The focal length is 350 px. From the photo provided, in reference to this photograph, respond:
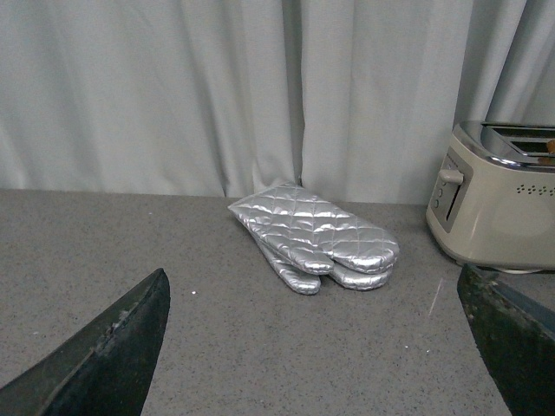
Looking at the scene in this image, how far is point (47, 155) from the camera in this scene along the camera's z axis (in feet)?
2.151

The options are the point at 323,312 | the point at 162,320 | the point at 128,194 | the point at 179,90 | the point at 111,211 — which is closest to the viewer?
the point at 162,320

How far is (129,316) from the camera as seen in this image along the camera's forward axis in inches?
2.99

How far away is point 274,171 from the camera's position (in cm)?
65.9

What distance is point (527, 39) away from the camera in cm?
52.7

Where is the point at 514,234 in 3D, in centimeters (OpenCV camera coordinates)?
(33.4, 3.0, 48.1)

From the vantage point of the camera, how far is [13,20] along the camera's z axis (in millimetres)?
534

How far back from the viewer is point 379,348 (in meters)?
0.407

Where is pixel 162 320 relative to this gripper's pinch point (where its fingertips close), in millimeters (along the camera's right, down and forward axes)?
(-41, 10, -9)

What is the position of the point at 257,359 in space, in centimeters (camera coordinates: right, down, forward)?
(-2.2, 16.6, 39.2)

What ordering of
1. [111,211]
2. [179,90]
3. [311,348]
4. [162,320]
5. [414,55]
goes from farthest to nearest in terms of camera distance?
[111,211] > [179,90] > [414,55] > [311,348] > [162,320]

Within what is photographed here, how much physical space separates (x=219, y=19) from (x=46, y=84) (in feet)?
1.053

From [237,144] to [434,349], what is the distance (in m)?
0.459

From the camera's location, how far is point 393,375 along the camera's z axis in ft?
1.242

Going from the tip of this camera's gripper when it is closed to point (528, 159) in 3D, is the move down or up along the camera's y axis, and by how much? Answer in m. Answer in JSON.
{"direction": "up", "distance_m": 0.087}

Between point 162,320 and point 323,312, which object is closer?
point 162,320

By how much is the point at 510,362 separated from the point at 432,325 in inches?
15.83

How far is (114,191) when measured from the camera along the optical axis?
70.2 cm

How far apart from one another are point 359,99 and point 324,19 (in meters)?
0.142

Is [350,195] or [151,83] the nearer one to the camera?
[151,83]

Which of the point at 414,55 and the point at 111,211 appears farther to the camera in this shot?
the point at 111,211

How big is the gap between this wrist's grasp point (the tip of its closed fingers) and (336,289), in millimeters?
408

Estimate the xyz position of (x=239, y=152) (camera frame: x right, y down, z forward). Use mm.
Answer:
(-71, -114, 657)

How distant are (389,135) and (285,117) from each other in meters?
0.189

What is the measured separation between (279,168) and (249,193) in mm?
91

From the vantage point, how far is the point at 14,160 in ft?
2.181

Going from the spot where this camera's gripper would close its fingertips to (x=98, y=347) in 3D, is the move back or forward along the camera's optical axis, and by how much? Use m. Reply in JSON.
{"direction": "back", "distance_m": 0.035}
